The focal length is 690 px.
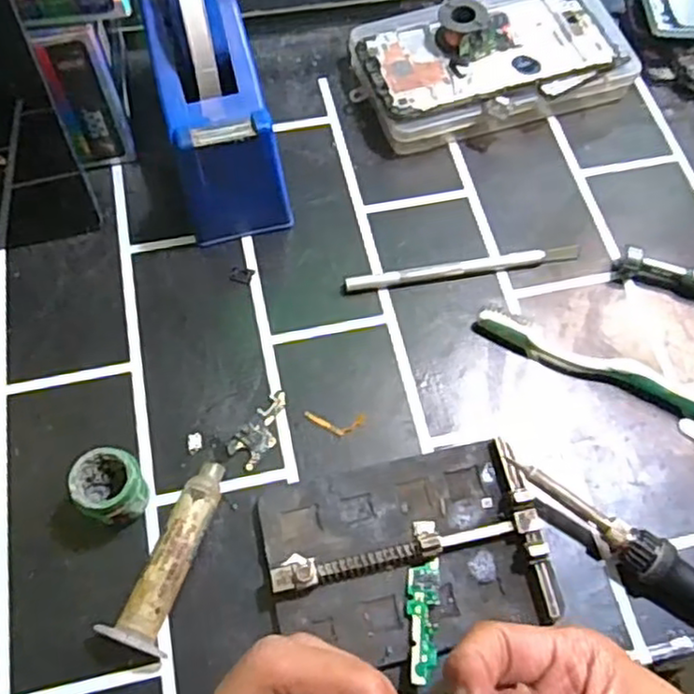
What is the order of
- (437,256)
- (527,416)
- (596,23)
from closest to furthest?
(527,416) < (437,256) < (596,23)

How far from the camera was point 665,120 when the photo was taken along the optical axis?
45.8cm

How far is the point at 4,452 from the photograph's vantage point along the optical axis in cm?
34.9

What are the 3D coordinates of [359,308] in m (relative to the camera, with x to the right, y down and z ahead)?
(0.007, -0.022, 0.393)

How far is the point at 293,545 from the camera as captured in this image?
0.327 meters

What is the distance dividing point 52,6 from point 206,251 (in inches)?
5.61

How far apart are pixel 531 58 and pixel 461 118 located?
6.1cm

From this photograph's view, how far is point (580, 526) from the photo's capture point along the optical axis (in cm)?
34.0

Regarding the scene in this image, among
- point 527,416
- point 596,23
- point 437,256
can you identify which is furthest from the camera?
point 596,23

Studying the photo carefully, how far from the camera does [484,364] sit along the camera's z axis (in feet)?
1.240

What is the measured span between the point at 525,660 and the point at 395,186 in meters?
0.288

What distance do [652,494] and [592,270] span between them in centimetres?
13.2

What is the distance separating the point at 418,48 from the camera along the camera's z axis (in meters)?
0.442

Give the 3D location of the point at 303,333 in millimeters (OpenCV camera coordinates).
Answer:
(-24, -8, 385)

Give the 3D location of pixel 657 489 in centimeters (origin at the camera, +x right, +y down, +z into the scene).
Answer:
(15.7, 7.2, 35.2)

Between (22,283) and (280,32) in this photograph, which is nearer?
(22,283)

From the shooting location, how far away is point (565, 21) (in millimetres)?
448

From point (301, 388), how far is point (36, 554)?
0.493 ft

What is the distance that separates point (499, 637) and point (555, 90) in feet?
1.103

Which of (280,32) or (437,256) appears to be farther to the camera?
(280,32)

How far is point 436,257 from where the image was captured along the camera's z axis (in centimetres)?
40.6

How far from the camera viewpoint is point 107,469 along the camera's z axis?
12.87 inches
